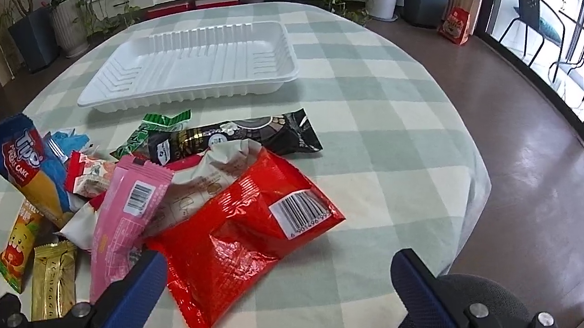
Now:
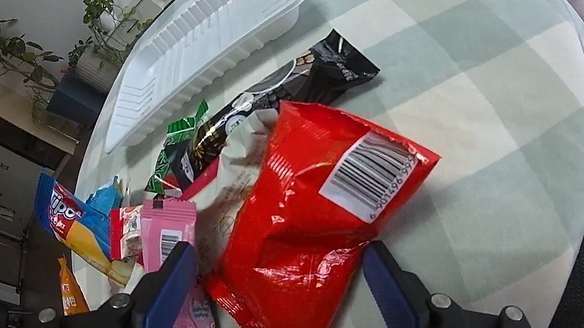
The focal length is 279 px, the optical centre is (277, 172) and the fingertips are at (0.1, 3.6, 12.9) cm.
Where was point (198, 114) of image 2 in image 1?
[177, 118]
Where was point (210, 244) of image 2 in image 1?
[166, 212]
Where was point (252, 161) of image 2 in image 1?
[226, 168]
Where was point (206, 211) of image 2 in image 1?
[176, 186]
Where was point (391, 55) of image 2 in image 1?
[333, 143]
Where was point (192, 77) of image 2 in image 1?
[184, 89]
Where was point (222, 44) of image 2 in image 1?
[214, 75]
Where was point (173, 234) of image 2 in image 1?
[147, 186]
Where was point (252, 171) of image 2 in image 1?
[223, 174]
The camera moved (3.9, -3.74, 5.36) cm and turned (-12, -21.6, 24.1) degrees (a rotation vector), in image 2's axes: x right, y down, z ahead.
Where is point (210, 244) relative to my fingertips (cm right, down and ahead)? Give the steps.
In image 1: (166, 212)
Lens distortion: small
Corrected for the turn = (166, 212) rotated by (12, 21.6, -24.1) degrees = (287, 171)
Parallax in x = 287 - 210 = 77 px
Pixels from centre = 287 - 277 = 10 px
Depth = (focal length * move right - pixels from centre * move ahead) / parallax = (279 * 3.9 - 10 * 5.36) / 77 = (1088.1 - 53.6) / 77 = 1034.5 / 77 = 13.4 cm
Right of the camera ~ -3.4 cm
Down from the camera ~ 3.6 cm
From the fingertips = (right, down, depth) - fingertips = (-3.4, 3.6, 13.4) - (0.1, 3.6, 12.9) = (-3.5, 0.0, 0.5) cm
Between the fingers? maybe
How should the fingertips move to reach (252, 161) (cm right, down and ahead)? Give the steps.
In image 1: (226, 168)
Lens distortion: small
Corrected for the turn = (226, 168) rotated by (12, 21.6, -24.1) degrees = (320, 109)
Parallax in x = 320 - 252 = 68 px
Pixels from centre = 320 - 277 = 43 px
Depth = (focal length * move right - pixels from centre * move ahead) / parallax = (279 * 3.9 - 43 * 5.36) / 68 = (1088.1 - 230.48) / 68 = 857.62 / 68 = 12.6 cm
Right of the camera = (x - centre x) * depth / focal length = (252 - 277) * 12.6 / 279 = -1.1 cm
Down from the camera = (y - centre y) * depth / focal length = (161 - 172) * 12.6 / 279 = -0.5 cm
From the fingertips = (right, down, depth) - fingertips = (-1.1, -0.5, 12.6) - (0.1, 3.6, 12.9) = (-1.2, -4.1, -0.3) cm
Between the fingers? no
